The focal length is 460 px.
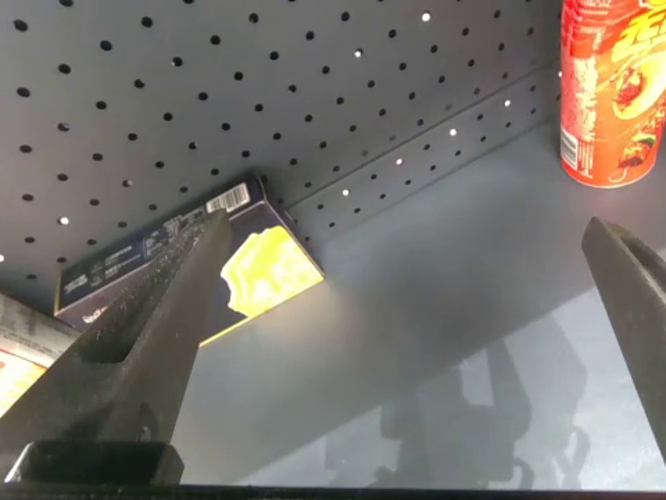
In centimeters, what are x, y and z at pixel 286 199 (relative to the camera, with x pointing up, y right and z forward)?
(4.0, -3.6, 37.1)

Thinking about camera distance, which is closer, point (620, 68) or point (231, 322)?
point (620, 68)

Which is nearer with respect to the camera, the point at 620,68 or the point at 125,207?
the point at 620,68

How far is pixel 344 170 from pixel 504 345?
179mm

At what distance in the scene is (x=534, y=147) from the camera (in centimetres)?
38.6

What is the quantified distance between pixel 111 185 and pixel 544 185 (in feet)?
1.05

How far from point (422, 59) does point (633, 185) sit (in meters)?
0.19

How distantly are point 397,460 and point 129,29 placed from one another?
29.1 cm

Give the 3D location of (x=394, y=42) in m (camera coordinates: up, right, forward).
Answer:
(0.139, 0.042, 0.306)

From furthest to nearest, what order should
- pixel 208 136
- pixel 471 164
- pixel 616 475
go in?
pixel 471 164
pixel 208 136
pixel 616 475

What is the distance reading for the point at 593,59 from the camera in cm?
26.1

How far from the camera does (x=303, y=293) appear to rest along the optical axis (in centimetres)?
39.2

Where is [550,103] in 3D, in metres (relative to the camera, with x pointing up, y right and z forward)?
(0.127, 0.188, 0.384)

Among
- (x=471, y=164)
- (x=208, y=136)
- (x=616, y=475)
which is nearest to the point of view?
(x=616, y=475)

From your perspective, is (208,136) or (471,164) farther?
(471,164)

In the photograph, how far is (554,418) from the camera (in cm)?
26.5

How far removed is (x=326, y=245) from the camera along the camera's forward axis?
0.41m

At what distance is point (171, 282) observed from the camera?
0.10m

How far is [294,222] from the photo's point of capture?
0.39m

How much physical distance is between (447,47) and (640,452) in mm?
282

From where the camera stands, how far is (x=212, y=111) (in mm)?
301

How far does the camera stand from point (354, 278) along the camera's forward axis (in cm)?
38.0
